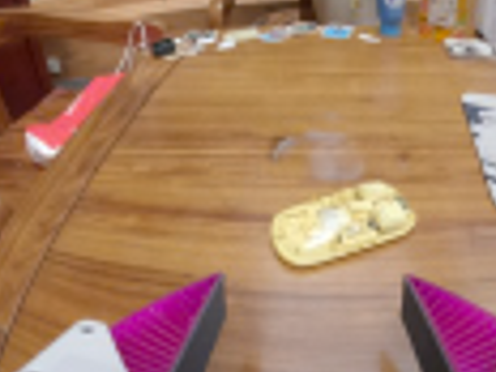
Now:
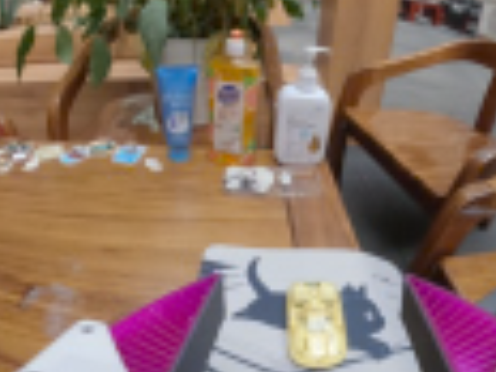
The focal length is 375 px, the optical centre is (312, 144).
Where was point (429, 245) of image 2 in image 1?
out of view
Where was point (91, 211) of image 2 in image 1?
[324, 72]
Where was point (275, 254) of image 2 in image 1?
out of view
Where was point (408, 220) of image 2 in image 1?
out of view
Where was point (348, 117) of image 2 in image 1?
out of view
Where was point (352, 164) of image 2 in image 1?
hidden
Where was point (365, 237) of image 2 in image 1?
out of view
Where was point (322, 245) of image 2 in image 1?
out of view
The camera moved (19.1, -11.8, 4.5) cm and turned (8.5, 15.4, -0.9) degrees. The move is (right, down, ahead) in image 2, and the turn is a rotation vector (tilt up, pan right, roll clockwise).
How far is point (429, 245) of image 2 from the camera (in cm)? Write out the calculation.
Same point in image 1: out of view, so can't triangulate
Depth ≈ 73.2 cm
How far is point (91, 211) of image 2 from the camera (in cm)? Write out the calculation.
Same point in image 1: (324, 72)
Lens distortion: too large to triangulate
Depth ≈ 45.3 cm
